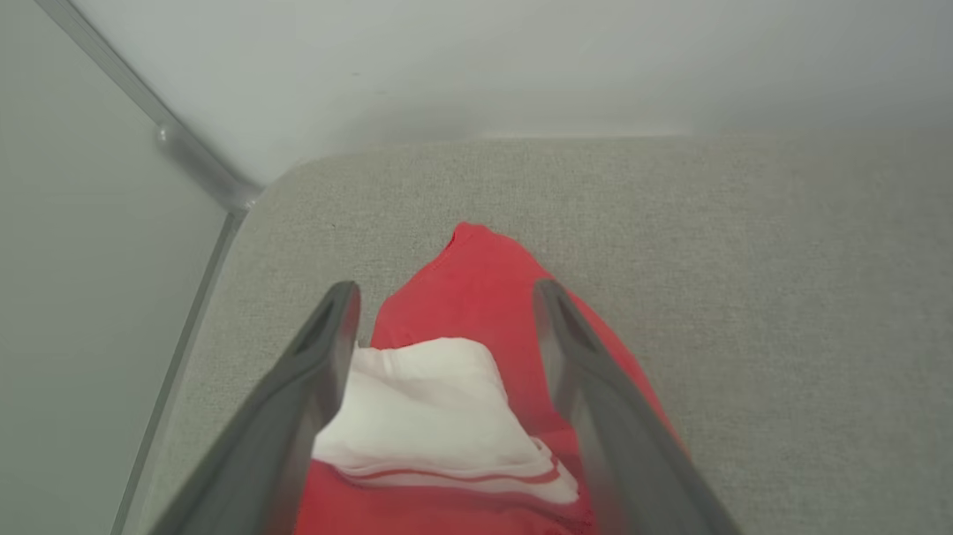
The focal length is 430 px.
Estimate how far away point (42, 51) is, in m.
0.403
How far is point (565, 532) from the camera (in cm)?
14.8
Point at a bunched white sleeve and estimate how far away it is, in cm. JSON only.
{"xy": [431, 417], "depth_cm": 17.5}
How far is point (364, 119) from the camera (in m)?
0.549
